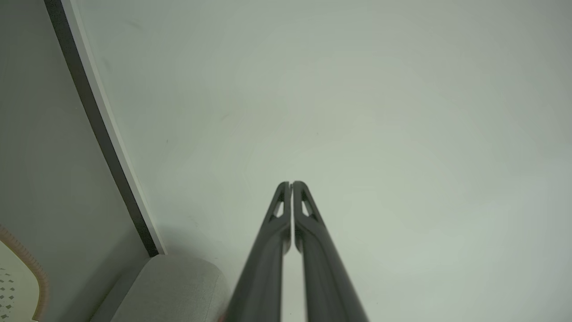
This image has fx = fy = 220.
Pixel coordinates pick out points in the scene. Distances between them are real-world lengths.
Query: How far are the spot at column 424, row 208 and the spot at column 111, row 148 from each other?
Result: Roughly 98.5cm
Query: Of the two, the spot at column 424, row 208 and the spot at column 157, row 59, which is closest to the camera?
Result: The spot at column 157, row 59
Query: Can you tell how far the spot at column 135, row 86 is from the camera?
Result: Roughly 52.7cm
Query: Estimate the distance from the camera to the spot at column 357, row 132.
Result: Roughly 59.2cm
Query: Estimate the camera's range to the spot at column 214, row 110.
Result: Roughly 55.7cm
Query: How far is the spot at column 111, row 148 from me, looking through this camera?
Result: Roughly 60.1cm
